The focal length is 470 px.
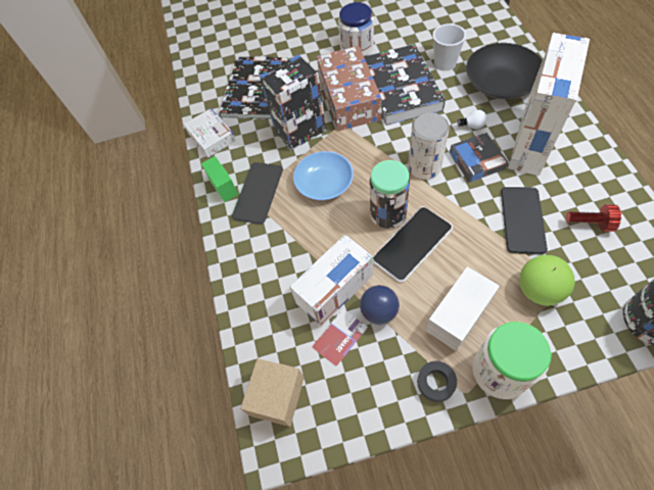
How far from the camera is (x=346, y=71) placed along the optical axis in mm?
1011

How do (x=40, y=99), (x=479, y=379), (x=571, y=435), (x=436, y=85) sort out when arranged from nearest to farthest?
(x=479, y=379) < (x=436, y=85) < (x=571, y=435) < (x=40, y=99)

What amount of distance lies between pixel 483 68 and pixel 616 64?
136.7 cm

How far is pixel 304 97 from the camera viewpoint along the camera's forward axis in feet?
2.99

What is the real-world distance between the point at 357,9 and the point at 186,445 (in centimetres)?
129.9

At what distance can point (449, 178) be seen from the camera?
0.93m

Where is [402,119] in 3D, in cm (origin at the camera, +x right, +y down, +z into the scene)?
(16.1, -26.8, 101.5)

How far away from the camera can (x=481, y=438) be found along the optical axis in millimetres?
1376

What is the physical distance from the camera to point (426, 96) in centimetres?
100.4

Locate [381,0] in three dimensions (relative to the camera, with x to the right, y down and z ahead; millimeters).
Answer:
(141, -629, 1219)

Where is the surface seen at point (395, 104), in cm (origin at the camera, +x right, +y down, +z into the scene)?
(14.6, -29.7, 100.1)

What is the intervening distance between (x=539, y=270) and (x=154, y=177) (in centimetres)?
164.0

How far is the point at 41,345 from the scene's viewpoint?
5.409ft

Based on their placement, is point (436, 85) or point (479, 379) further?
point (436, 85)

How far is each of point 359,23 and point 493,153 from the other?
418mm

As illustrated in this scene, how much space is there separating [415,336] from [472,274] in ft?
0.46

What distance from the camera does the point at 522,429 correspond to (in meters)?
1.38

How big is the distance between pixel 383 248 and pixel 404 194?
0.11 m

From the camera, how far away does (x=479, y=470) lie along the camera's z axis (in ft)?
4.39

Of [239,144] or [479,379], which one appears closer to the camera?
[479,379]

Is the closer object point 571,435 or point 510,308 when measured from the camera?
point 510,308

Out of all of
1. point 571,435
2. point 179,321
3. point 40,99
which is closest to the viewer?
point 571,435

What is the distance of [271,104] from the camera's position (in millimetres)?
937
